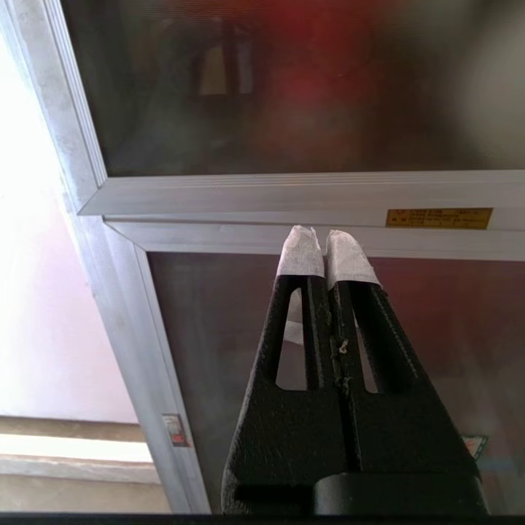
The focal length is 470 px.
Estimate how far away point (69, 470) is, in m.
1.130
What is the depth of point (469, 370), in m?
0.523
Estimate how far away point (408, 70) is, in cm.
32.6
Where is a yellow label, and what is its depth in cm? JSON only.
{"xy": [443, 217], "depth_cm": 39.3}
